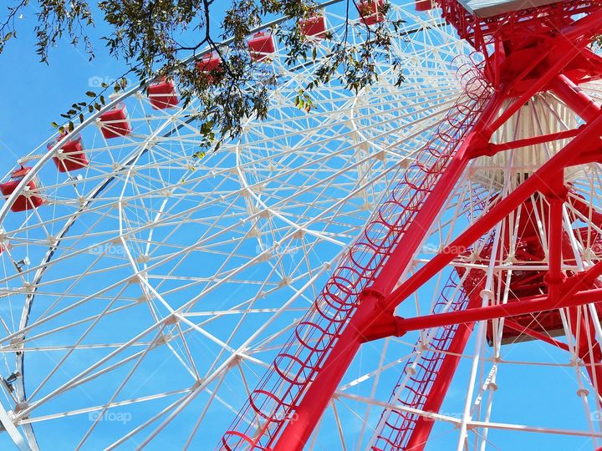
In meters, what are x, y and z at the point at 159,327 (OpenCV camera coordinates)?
(-2.95, 2.14, 15.88)

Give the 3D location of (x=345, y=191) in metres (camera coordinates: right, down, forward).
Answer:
(1.15, -0.88, 19.96)

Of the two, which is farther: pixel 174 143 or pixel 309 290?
pixel 174 143

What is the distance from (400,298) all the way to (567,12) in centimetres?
664

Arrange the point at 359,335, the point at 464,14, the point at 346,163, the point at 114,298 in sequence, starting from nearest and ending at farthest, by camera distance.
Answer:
1. the point at 359,335
2. the point at 464,14
3. the point at 114,298
4. the point at 346,163

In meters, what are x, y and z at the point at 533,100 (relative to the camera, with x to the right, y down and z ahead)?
(5.03, -2.72, 16.97)

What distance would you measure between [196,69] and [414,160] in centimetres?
891

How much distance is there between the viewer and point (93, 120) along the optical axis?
70.5 ft

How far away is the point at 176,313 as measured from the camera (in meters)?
15.8

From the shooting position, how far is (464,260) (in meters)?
17.5

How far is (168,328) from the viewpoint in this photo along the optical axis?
1599 centimetres

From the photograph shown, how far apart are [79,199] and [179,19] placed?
12.8 m

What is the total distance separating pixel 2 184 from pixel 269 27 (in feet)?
30.1

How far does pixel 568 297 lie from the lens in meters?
11.0

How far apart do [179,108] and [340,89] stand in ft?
15.6

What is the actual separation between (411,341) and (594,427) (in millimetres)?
5639

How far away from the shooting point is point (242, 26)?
888 centimetres

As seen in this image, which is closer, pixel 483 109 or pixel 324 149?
pixel 483 109

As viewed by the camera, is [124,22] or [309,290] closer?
[124,22]

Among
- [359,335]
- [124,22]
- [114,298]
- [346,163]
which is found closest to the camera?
[124,22]

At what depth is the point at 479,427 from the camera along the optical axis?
12.0 metres

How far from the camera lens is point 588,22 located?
1389 centimetres

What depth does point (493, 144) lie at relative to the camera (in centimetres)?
1372
